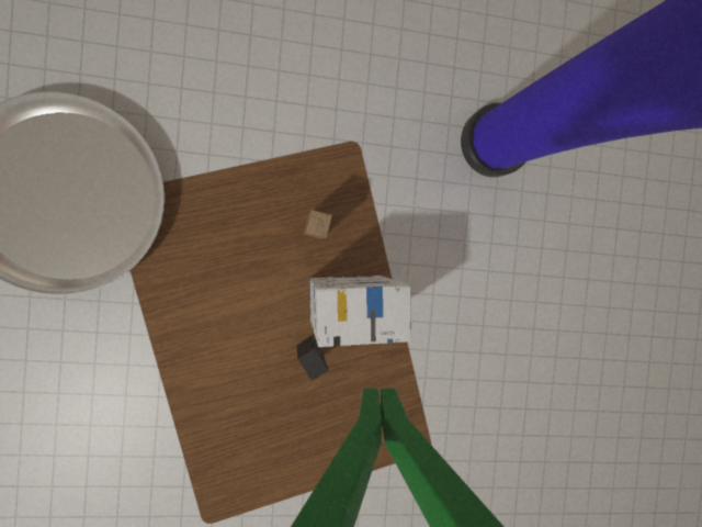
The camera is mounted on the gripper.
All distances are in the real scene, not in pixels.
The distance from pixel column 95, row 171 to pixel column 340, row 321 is 326 mm.
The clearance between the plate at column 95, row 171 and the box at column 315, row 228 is 156 mm.
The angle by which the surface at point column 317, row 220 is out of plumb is 90°.
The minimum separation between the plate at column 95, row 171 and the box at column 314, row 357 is 200 mm.
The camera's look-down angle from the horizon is 81°.
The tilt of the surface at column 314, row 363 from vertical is 90°.
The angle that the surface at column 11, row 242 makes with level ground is 0°.
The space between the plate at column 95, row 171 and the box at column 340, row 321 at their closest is 177 mm.
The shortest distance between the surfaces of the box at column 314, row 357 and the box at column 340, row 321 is 17 mm.
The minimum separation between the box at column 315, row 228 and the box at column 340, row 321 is 48 mm.
